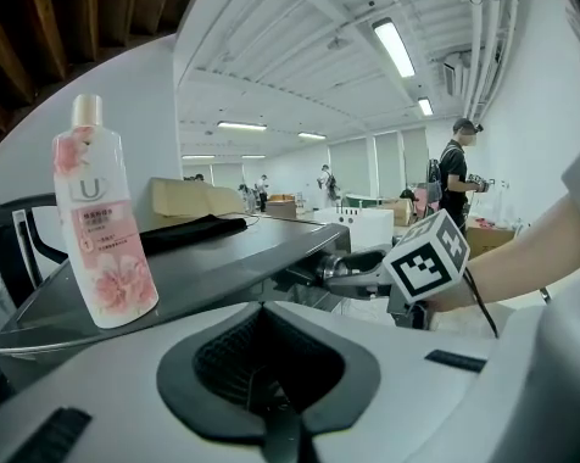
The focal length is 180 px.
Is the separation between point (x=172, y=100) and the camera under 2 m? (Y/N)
Y
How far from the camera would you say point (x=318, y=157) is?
~5.07 m
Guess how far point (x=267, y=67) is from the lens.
~1.94 m
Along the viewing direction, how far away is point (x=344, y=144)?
~5.05 m
